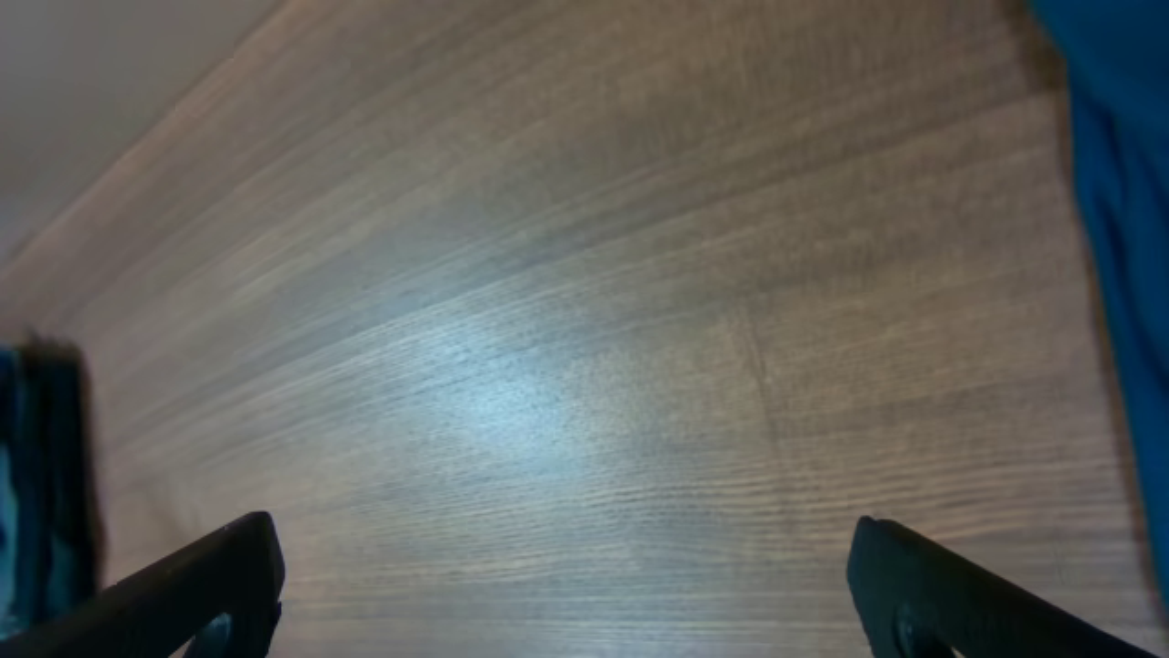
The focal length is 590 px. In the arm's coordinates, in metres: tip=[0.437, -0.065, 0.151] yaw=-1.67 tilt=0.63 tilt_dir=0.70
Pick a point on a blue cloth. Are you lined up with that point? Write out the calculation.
Blue cloth: at (1109, 33)
Spot straight below the gripper: (768, 414)
Error right in the picture ~ 0.100 m
Error up in the picture ~ 0.123 m
Picture right, in the arm's axes = (cos(yaw), sin(yaw)) = (cos(-1.67), sin(-1.67)) = (-0.099, -0.995)
Picture up, in the arm's axes = (-sin(yaw), cos(yaw)) = (0.995, -0.099)
Move = error right * picture right + error up * picture up = 0.100 * (-0.099, -0.995) + 0.123 * (0.995, -0.099) = (0.112, -0.112) m
Target = tip + move = (0.437, -0.065) + (0.112, -0.112) = (0.549, -0.177) m
Distance to move = sqrt(0.112**2 + (-0.112)**2) = 0.158 m
Lined up (within 0.02 m)? 0.158 >= 0.02, so no
